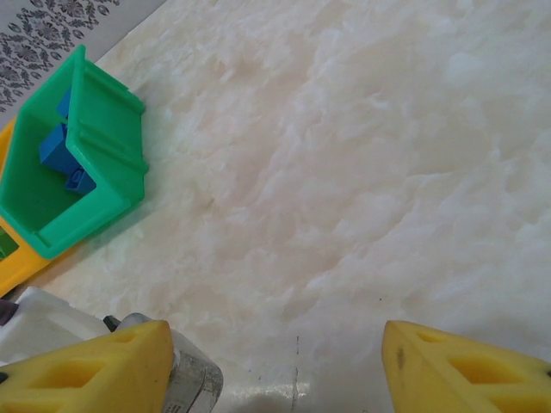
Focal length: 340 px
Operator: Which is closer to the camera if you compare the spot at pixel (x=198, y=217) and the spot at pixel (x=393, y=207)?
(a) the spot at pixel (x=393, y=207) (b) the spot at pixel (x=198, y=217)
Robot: a
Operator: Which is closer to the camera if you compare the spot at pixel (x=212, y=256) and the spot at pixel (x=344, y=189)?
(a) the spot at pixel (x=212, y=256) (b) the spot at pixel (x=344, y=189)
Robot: b
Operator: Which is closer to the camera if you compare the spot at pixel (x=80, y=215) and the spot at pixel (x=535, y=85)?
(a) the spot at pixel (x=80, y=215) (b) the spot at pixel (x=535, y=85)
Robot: b
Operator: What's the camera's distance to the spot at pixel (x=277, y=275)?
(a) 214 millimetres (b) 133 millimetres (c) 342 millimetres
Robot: a
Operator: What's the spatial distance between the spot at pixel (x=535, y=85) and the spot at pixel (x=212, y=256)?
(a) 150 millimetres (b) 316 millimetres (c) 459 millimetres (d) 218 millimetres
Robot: d
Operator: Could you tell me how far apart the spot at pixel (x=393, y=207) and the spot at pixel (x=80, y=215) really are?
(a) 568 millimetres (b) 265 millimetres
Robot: b
